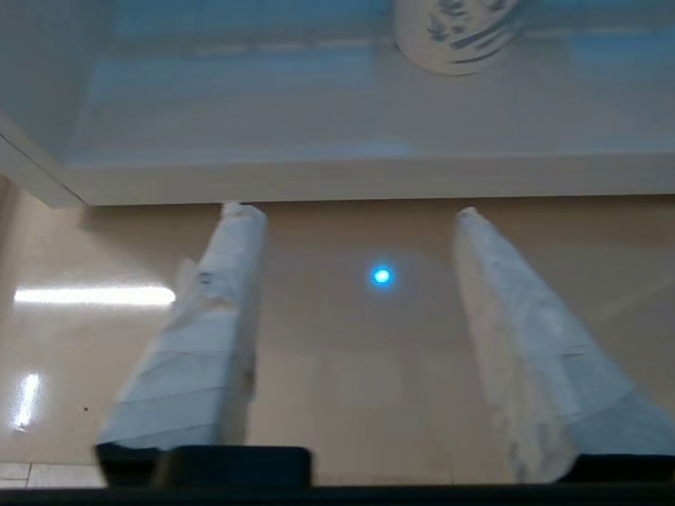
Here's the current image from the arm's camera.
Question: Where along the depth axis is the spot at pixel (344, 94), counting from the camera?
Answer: 20.3 centimetres.

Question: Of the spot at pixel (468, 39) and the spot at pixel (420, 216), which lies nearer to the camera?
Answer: The spot at pixel (468, 39).

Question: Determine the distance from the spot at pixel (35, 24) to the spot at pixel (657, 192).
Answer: 28.1 centimetres.

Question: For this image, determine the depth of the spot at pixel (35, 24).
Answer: 19.1 centimetres.

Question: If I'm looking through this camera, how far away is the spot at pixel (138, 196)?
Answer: 21.9 centimetres.

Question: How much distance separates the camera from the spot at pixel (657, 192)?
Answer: 20.5 centimetres.

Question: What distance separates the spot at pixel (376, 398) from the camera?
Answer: 20.4 centimetres.

